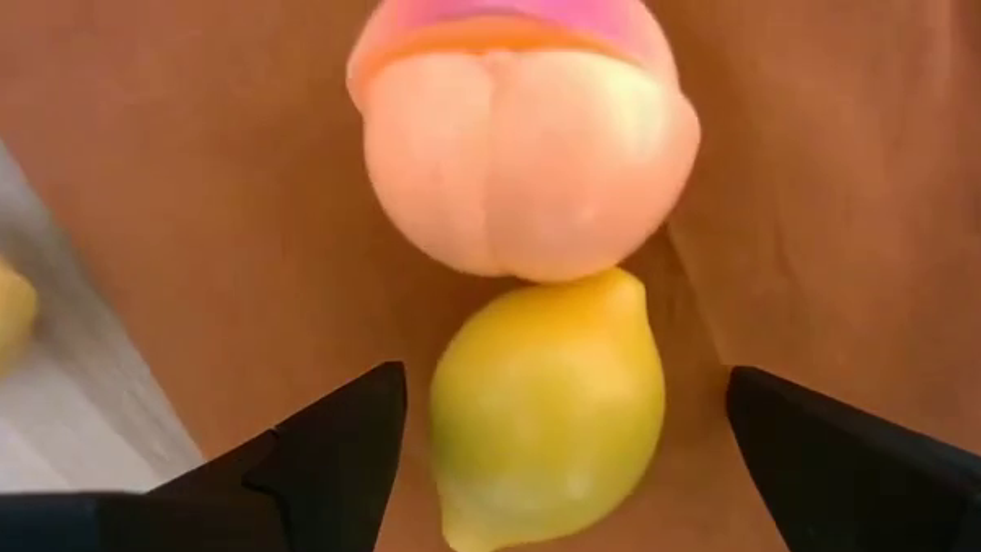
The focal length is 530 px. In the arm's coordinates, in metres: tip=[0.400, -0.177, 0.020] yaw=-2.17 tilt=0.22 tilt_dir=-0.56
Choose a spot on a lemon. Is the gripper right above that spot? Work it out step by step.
Lemon: at (549, 373)
Spot straight below the gripper: (562, 387)
Offset right in the picture: about -0.004 m
Offset up in the picture: about 0.009 m
Picture right, in the arm's axes = (cos(yaw), sin(yaw)) = (cos(-2.17), sin(-2.17)) = (-0.564, -0.826)
Picture up, in the arm's axes = (-sin(yaw), cos(yaw)) = (0.826, -0.564)
Move = offset right * picture right + offset up * picture up = -0.004 * (-0.564, -0.826) + 0.009 * (0.826, -0.564) = (0.010, -0.002) m
Target = tip + move = (0.400, -0.177) + (0.010, -0.002) = (0.410, -0.179) m
Length of the move = sqrt(0.010^2 + (-0.002)^2) = 0.010 m
Lined up (within 0.02 m)? 0.010 < 0.02, so yes
